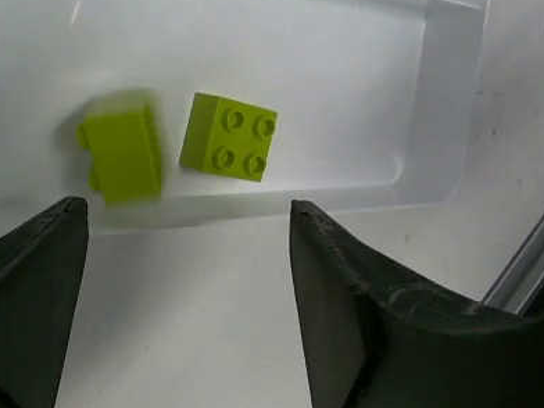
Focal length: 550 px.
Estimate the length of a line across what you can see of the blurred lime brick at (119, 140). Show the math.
True size ≈ 4.5 cm
Edges: (113, 93), (129, 203)
Apparent size = sqrt((129 - 113)^2 + (203 - 93)^2) = 111 px
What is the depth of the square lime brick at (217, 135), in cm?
23.6
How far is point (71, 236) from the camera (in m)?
0.127
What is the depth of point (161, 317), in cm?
24.7
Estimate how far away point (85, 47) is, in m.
0.205
